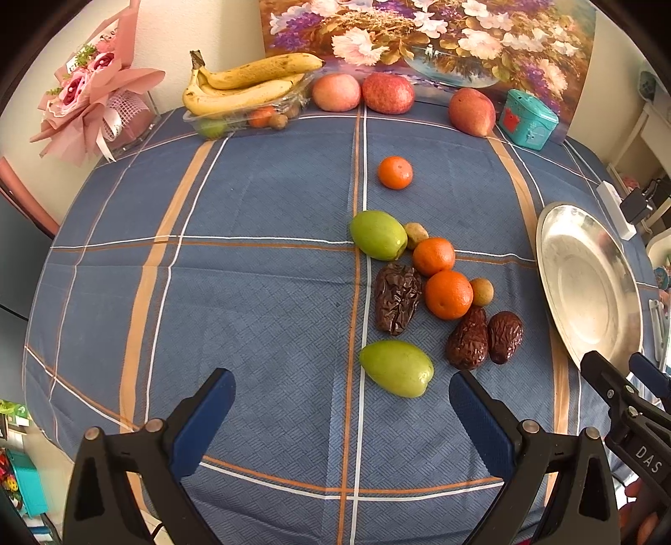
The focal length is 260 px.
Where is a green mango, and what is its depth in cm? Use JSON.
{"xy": [399, 367], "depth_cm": 15.6}
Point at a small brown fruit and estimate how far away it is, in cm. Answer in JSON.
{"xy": [483, 290], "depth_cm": 18.3}
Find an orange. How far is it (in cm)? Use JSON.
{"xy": [448, 292], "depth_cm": 17.5}
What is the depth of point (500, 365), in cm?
17.9
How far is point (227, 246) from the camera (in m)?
0.228
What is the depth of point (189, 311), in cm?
20.5
